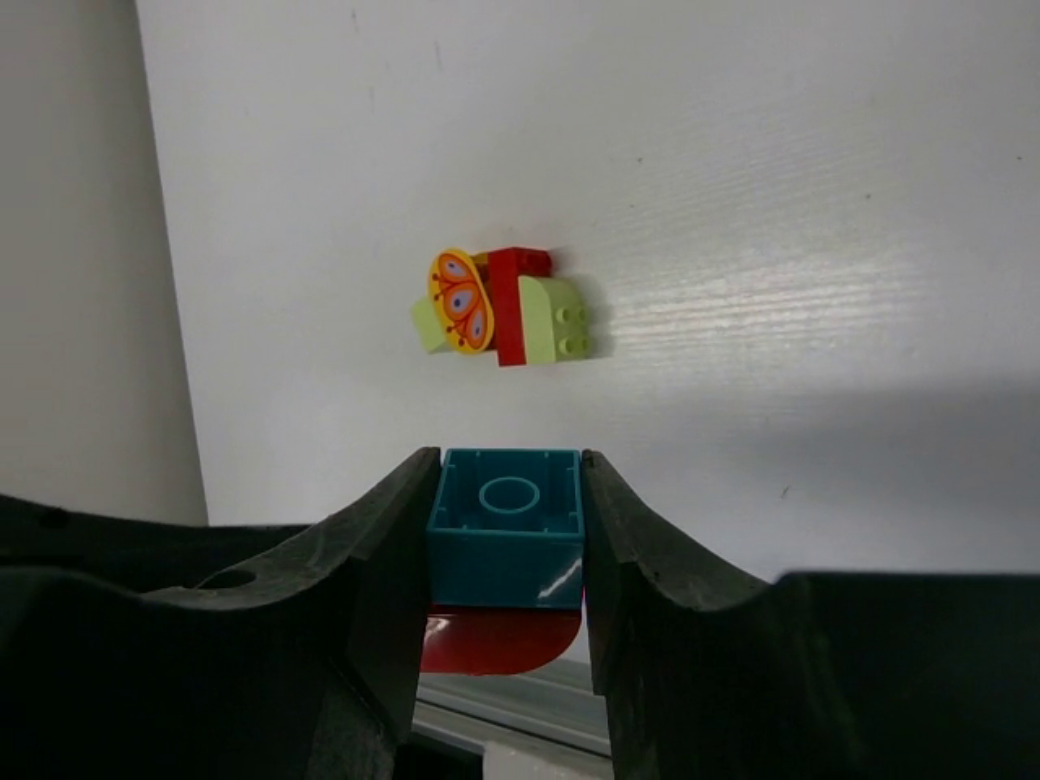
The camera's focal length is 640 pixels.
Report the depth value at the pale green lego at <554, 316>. 332 mm
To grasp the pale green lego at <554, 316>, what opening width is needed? 35 mm
